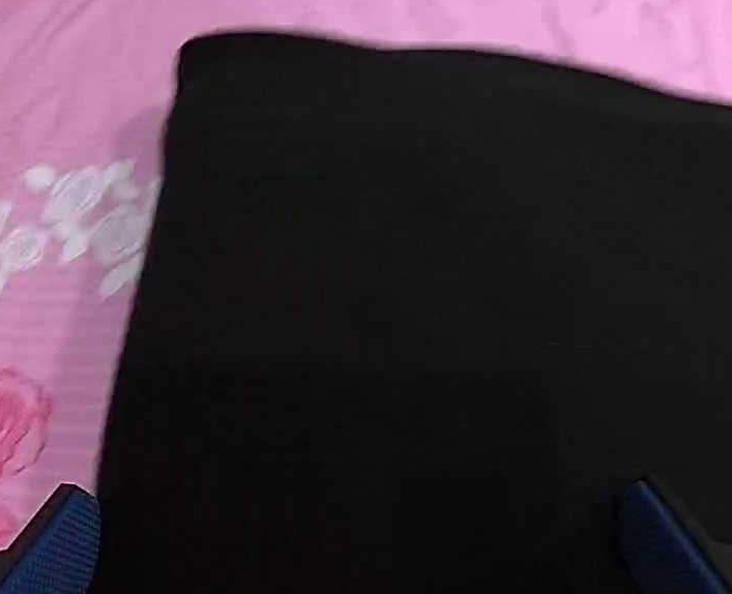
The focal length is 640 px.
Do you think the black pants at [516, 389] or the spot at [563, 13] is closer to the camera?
the black pants at [516, 389]

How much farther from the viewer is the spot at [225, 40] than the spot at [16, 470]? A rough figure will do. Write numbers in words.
thirty-eight millimetres

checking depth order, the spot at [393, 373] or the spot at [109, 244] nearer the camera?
the spot at [393, 373]

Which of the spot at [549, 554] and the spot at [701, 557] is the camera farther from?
the spot at [549, 554]

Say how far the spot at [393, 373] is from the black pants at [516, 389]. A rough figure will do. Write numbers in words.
twenty-five millimetres

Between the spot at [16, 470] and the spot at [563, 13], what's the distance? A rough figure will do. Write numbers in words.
three hundred eight millimetres

